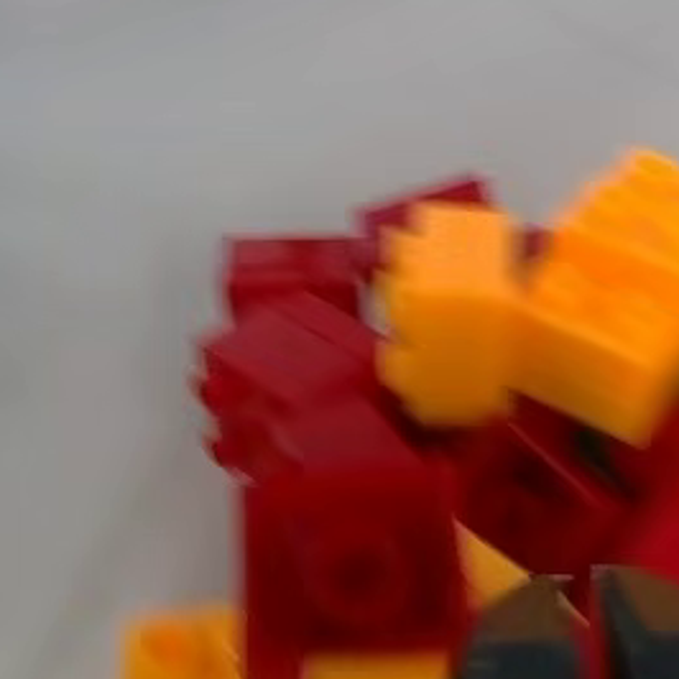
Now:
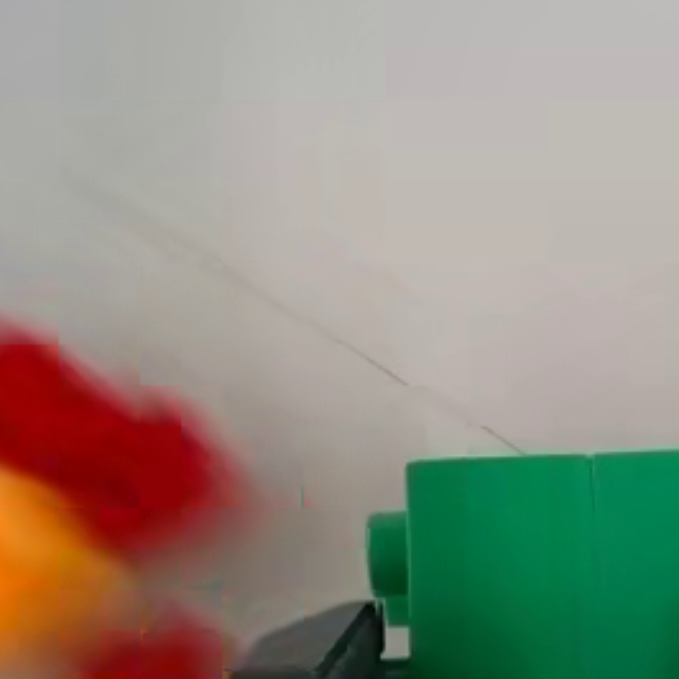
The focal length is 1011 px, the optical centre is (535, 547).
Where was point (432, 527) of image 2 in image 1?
moved
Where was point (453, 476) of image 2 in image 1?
moved
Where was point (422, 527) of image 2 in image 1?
moved
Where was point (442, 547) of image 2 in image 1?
moved
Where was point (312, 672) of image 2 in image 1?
on the gripper
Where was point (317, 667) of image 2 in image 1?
on the gripper
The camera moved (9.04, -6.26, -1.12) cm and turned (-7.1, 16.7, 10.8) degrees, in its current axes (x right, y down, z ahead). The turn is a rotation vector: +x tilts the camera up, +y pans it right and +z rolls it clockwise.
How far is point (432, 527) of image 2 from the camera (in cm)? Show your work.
Same point in image 1: it moved, so can't triangulate
Depth: about 9.9 cm
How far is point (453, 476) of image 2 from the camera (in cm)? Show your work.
Same point in image 1: it moved, so can't triangulate
Depth: about 10.1 cm
